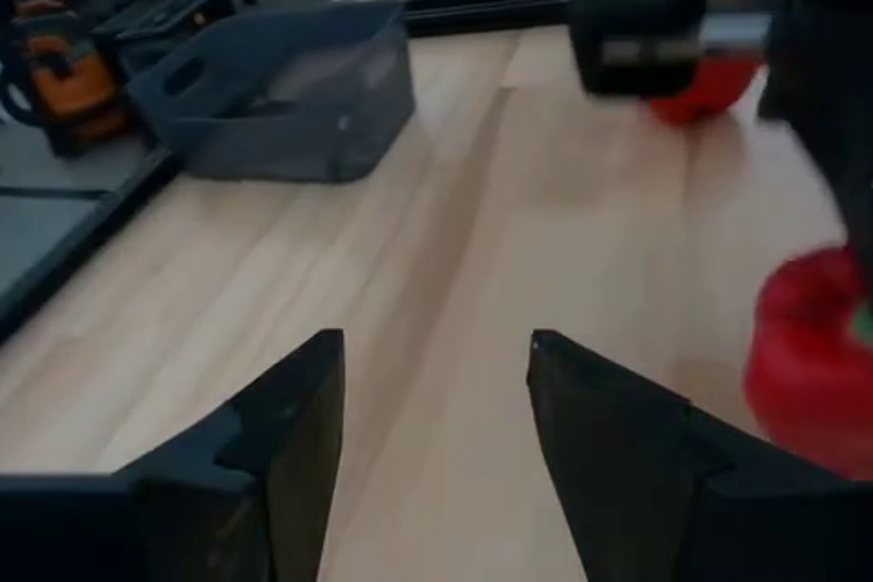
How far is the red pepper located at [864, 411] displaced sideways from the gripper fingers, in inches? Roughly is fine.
Close to 4 inches right.
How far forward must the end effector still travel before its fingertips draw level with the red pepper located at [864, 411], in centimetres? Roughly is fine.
3 centimetres along the approach axis.
